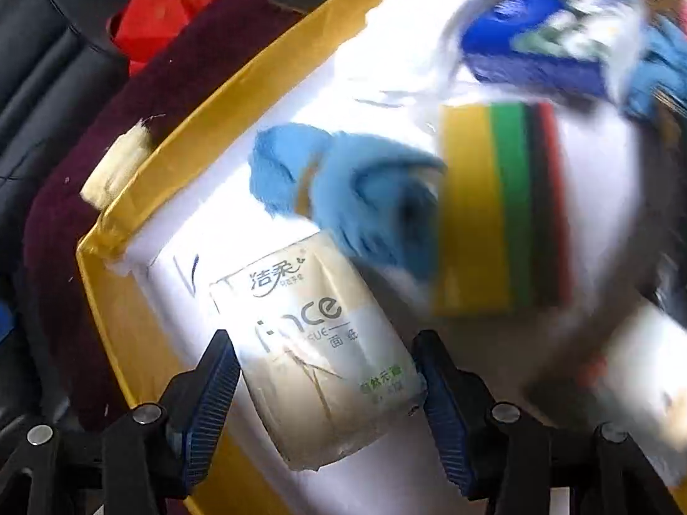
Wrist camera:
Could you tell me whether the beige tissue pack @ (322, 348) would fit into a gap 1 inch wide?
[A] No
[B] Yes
A
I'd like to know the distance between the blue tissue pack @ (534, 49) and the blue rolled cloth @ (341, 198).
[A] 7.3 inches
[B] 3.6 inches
B
